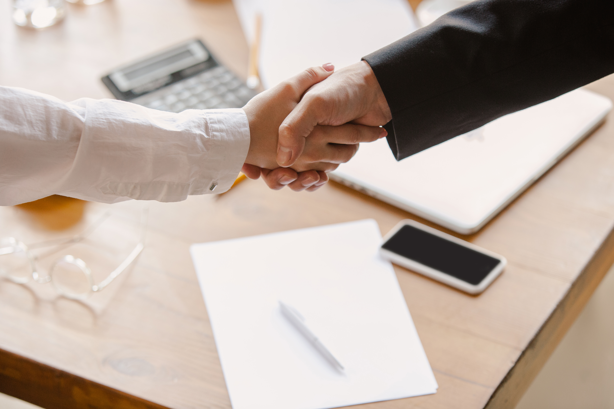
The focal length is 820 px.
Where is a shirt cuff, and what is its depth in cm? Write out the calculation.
Pixel: (226, 148)
Edge pixels: (217, 192), (234, 108)
Apparent size = √((234 − 217)² + (192 − 108)²) = 86 px
Physical size ≈ 9.4 cm
Depth = focal length × physical size ÷ apparent size = 820 × 9.4 ÷ 86 = 89.6 cm
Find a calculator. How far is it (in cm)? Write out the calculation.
Pixel: (179, 81)
Edge pixels: (102, 78), (255, 92)
Apparent size = √((255 − 102)² + (92 − 78)²) = 154 px
Physical size ≈ 20.2 cm
Depth = focal length × physical size ÷ apparent size = 820 × 20.2 ÷ 154 = 107.6 cm
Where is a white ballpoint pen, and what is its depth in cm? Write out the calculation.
Pixel: (309, 334)
Edge pixels: (279, 301), (342, 371)
Apparent size = √((342 − 279)² + (371 − 301)²) = 94 px
Physical size ≈ 9.5 cm
Depth = focal length × physical size ÷ apparent size = 820 × 9.5 ÷ 94 = 82.9 cm
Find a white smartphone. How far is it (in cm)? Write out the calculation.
Pixel: (442, 256)
Edge pixels: (384, 238), (497, 275)
Apparent size = √((497 − 384)² + (275 − 238)²) = 119 px
Physical size ≈ 12.9 cm
Depth = focal length × physical size ÷ apparent size = 820 × 12.9 ÷ 119 = 88.9 cm
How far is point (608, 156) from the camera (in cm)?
101.6
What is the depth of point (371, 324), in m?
0.844
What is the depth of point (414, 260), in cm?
89.2
